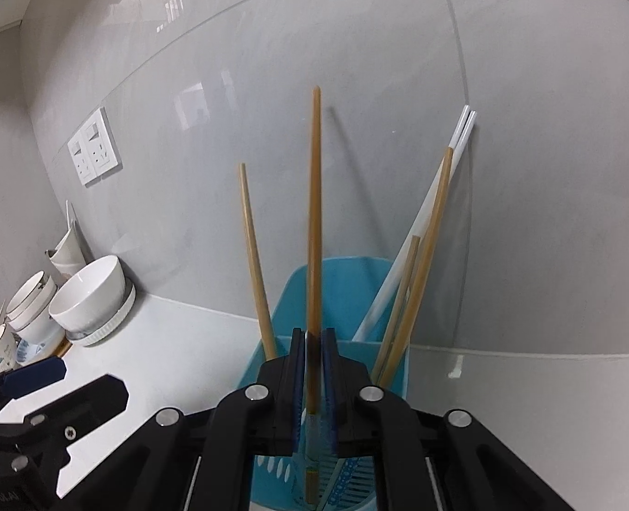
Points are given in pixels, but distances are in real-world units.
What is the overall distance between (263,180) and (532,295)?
252mm

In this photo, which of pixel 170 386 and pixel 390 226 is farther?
pixel 170 386

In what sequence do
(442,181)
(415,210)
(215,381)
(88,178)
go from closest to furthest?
(442,181)
(415,210)
(215,381)
(88,178)

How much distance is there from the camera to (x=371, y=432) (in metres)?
0.07

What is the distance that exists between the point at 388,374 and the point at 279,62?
0.21 meters

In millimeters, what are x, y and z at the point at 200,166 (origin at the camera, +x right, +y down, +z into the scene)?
(-111, -88, 254)

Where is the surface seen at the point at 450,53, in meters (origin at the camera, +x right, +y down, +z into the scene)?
(0.082, -0.124, 0.127)

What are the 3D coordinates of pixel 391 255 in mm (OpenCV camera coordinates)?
(63, 0, 228)

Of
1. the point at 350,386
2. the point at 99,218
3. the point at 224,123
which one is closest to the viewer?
the point at 350,386

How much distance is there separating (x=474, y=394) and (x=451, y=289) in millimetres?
104

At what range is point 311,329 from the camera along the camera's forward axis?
125 mm

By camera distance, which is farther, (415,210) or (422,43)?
(415,210)

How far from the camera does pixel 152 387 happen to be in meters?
0.29

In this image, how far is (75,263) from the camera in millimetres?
478

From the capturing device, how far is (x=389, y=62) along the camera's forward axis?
0.478 feet

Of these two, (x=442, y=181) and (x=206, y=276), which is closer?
(x=442, y=181)

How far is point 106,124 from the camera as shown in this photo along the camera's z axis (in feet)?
0.88

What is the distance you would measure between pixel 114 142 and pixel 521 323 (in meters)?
0.50

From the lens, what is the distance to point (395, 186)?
19.4 cm

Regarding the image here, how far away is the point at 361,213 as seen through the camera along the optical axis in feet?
0.72

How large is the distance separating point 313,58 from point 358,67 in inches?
1.27

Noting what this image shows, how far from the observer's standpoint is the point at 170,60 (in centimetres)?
19.4

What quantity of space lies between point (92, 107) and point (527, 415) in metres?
0.61
